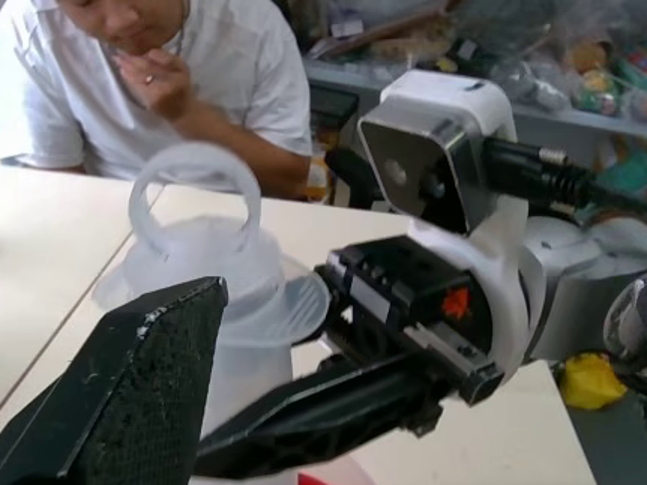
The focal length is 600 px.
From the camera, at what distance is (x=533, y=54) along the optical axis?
1.521 m

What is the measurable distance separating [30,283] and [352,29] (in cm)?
130.9

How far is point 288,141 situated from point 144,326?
891 mm

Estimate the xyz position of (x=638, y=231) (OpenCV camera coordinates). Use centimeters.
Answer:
(13.7, -0.5, 24.5)

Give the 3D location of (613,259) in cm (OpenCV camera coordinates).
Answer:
(11.9, 0.7, 23.3)

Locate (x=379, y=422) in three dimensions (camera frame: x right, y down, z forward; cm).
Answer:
(1.6, 5.2, 16.7)

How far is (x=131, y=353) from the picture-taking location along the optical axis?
0.234 feet

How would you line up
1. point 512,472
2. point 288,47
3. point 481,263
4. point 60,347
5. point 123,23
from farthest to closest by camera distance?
1. point 288,47
2. point 123,23
3. point 60,347
4. point 512,472
5. point 481,263

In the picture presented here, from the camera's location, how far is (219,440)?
0.147 m

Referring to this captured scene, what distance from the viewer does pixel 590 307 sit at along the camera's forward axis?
22.9 cm

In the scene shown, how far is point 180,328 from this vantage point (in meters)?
0.086

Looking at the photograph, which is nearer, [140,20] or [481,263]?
[481,263]

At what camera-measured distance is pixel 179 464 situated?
82mm

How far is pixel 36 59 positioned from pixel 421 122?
2.879ft

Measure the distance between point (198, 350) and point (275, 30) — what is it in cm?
89.8

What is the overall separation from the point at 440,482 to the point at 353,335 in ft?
0.623

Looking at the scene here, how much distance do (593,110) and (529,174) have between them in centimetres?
149.9

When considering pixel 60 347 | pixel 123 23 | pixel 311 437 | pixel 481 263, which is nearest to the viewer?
pixel 311 437

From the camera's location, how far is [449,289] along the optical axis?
0.619 feet

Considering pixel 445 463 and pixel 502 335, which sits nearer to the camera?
pixel 502 335

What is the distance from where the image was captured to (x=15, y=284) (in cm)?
49.7

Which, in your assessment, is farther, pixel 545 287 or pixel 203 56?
pixel 203 56

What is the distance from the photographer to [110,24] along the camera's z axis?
2.596 feet
